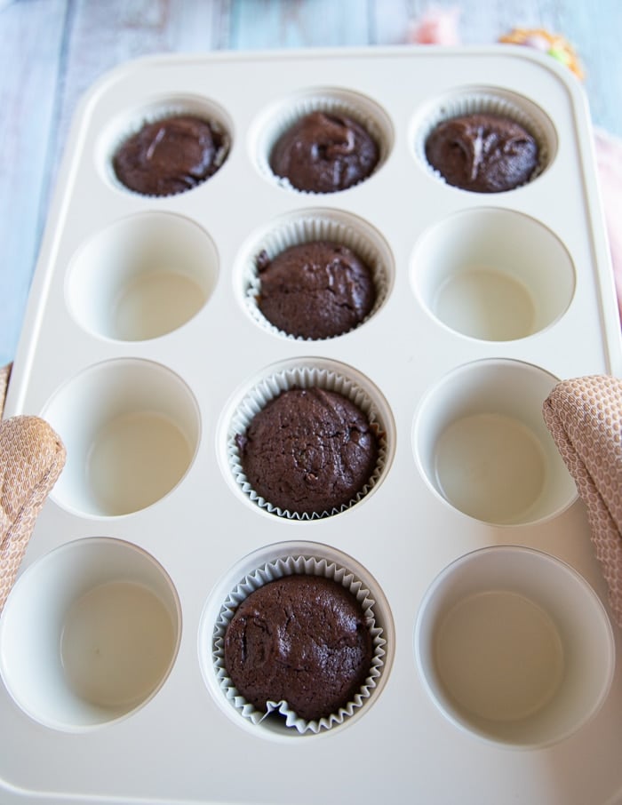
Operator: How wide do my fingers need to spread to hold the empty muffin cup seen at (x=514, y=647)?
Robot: 0.071m.
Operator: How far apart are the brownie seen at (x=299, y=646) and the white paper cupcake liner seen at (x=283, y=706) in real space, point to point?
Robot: 0.022m.
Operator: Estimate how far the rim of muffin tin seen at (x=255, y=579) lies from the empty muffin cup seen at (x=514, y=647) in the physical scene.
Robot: 0.099m.
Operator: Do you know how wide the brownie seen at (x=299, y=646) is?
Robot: 0.052m.
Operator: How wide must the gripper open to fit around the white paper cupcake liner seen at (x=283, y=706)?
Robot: 0.064m.
